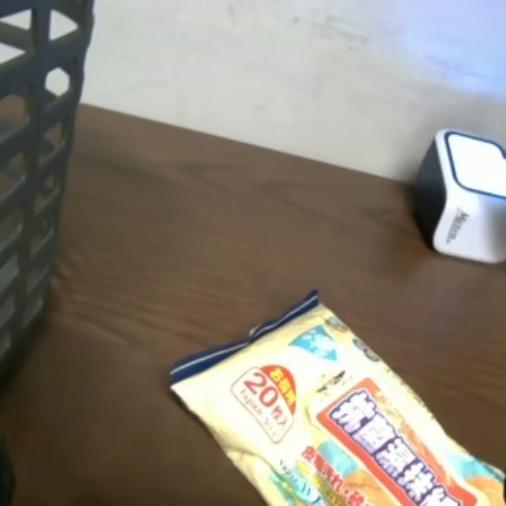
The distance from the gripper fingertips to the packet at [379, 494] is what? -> roughly 178 millimeters
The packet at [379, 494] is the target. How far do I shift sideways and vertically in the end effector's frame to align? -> 61 millimeters right / 129 millimeters down
